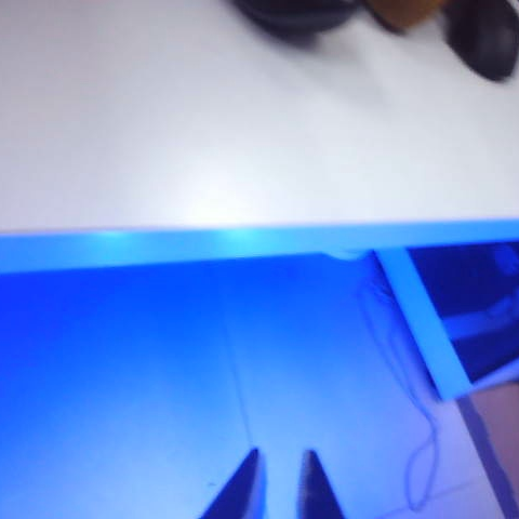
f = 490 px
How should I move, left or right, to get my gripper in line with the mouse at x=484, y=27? My answer: right.
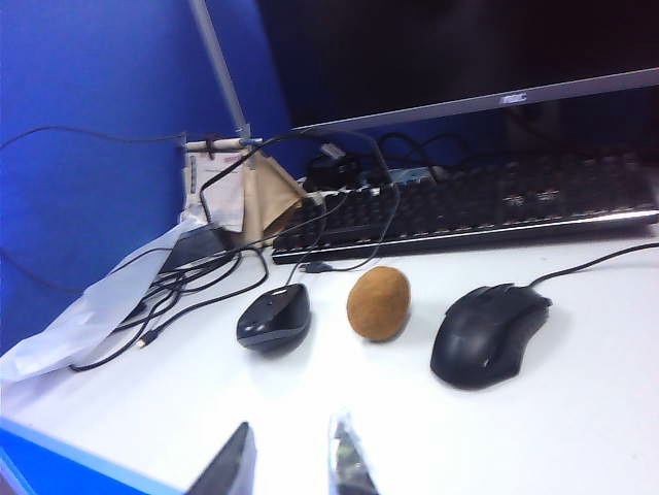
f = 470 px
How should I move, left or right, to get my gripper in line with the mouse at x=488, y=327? My answer: right.
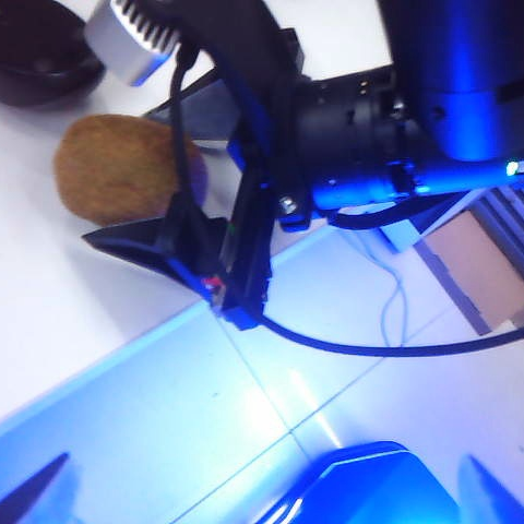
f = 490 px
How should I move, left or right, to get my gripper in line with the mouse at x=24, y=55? My answer: left.
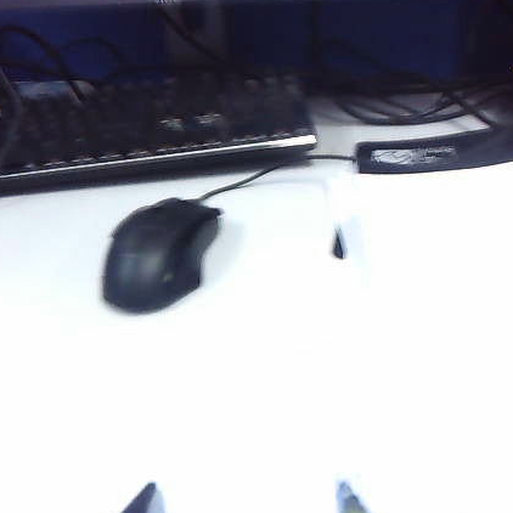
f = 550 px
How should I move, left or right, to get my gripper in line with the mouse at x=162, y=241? My answer: left.
